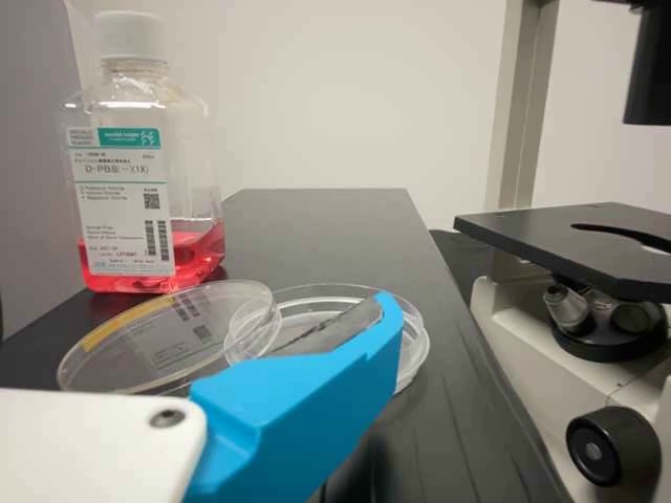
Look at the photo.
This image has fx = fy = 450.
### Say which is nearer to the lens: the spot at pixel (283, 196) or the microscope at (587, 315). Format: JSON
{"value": "microscope at (587, 315)"}

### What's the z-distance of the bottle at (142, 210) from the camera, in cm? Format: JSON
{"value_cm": 27.6}

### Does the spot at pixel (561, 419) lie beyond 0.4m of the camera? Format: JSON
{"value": false}

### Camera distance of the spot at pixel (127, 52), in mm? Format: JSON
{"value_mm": 265}

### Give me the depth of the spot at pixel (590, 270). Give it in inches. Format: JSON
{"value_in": 10.5}

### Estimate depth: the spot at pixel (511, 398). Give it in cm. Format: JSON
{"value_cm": 18.6}

